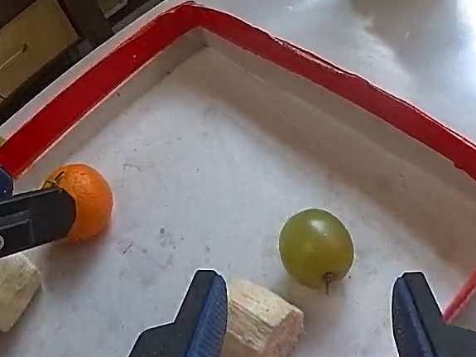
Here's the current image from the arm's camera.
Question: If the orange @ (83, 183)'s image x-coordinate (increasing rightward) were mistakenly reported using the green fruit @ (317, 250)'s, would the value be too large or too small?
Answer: too large

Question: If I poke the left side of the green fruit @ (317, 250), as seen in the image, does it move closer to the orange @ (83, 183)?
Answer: no

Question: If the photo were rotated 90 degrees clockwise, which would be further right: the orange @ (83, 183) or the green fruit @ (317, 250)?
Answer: the orange

